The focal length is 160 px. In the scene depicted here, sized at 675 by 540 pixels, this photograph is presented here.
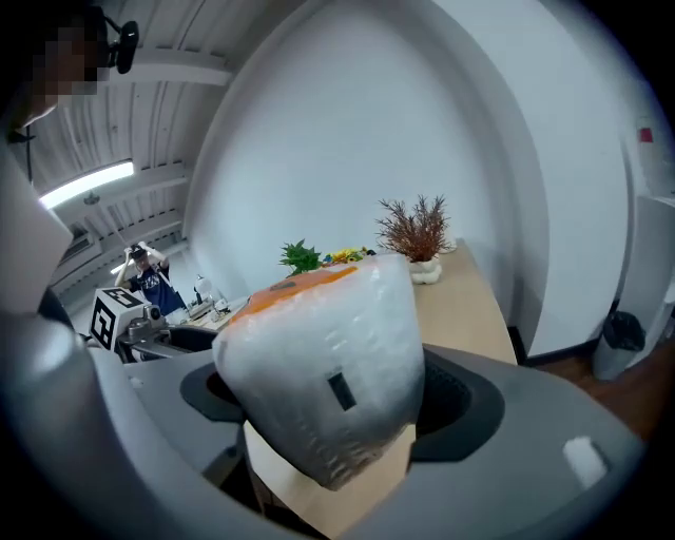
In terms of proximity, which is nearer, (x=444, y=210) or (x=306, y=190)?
(x=444, y=210)

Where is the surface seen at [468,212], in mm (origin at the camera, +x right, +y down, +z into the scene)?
(675, -280, 640)

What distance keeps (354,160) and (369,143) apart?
0.418 feet

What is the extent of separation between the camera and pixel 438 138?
1.840ft

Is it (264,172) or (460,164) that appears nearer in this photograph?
(460,164)

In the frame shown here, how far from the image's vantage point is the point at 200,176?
5.750 feet

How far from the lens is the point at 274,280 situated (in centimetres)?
177.7

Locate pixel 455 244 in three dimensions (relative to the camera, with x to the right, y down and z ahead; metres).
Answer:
(0.531, -0.104, 0.604)

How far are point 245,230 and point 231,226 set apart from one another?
0.33 m

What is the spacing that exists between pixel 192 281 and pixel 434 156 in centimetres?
523.2

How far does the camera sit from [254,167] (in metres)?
1.20

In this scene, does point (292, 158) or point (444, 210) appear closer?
point (444, 210)

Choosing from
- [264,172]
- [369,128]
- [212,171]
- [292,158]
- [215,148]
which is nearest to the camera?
[369,128]

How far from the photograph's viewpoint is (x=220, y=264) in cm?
251.4

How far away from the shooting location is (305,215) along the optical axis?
1.17 m

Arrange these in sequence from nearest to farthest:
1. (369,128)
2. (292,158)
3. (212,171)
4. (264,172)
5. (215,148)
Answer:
(369,128) < (292,158) < (264,172) < (215,148) < (212,171)

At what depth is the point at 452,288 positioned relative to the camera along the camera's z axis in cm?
39.2

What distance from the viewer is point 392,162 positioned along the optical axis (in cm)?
72.5

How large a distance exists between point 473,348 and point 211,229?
10.224 feet

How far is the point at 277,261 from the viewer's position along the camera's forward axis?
159.1 centimetres

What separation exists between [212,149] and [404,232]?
2400 millimetres

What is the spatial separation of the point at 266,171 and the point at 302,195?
1.463 ft

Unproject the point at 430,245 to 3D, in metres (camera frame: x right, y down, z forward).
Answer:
(0.282, -0.067, 0.427)
